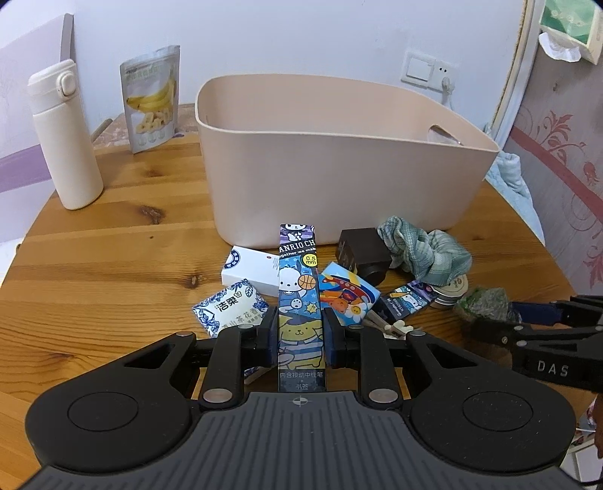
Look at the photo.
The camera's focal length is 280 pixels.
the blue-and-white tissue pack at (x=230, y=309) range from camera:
182 millimetres
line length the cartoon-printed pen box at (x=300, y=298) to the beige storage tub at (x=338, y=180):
94 millimetres
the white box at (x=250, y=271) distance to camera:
218 millimetres
